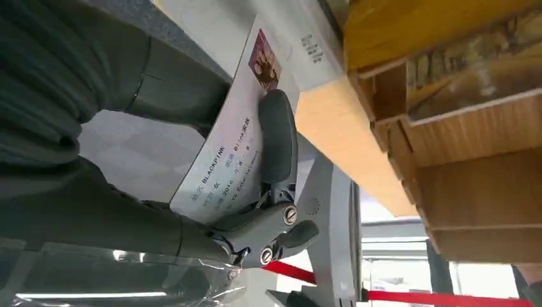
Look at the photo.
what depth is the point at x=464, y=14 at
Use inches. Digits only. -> 4.9
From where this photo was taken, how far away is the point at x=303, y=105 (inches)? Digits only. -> 11.2
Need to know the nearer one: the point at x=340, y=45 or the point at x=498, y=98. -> point at x=498, y=98
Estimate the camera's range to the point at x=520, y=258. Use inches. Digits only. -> 7.2
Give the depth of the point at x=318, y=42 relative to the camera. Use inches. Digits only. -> 6.8
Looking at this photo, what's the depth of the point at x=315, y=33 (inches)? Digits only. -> 6.6
